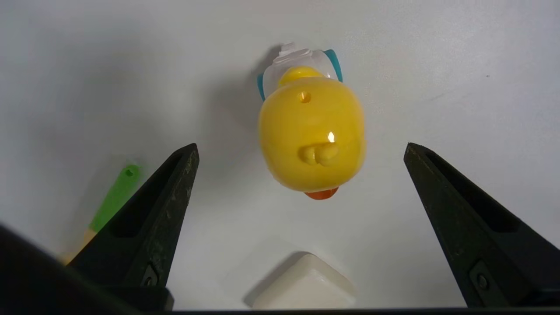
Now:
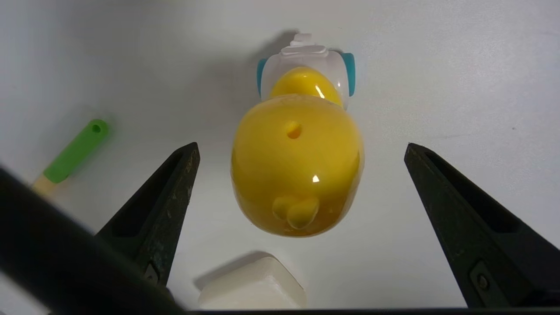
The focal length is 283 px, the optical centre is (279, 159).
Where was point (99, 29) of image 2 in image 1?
[118, 87]
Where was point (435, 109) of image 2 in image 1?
[415, 77]
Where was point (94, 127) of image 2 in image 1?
[127, 171]
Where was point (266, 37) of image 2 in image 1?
[257, 57]
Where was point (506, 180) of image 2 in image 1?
[498, 122]
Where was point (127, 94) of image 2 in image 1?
[150, 136]
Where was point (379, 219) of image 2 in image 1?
[398, 189]
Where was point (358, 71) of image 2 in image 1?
[341, 64]
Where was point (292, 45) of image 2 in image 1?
[281, 55]
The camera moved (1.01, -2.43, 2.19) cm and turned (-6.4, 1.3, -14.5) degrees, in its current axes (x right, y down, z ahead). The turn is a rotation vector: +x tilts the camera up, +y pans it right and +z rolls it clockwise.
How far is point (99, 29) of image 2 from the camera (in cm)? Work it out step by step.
Same point in image 1: (118, 87)
Lens distortion: small
Corrected for the turn = (118, 87) rotated by (6.4, -1.3, 14.5) degrees = (131, 10)
Shift in x = 131 - 99 = 32 px
Pixels from centre = 131 - 279 = -148 px
Depth = (focal length · move right - pixels from centre · move ahead) / shift = (283 · 1.01 - (-148) · 2.19) / 32 = (285.83 - (-324.12)) / 32 = 609.95 / 32 = 19.1 cm
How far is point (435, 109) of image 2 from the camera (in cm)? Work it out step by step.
Same point in image 1: (415, 77)
Lens distortion: small
Corrected for the turn = (415, 77) rotated by (6.4, -1.3, 14.5) degrees = (432, 80)
Shift in y = 80 - 109 = -29 px
Pixels from centre = 80 - 159 = -79 px
Depth = (focal length · move down - pixels from centre · move ahead) / shift = (283 · (-2.43) - (-79) · 2.19) / (-29) = (-687.69 - (-173.01)) / (-29) = -514.68 / (-29) = 17.7 cm
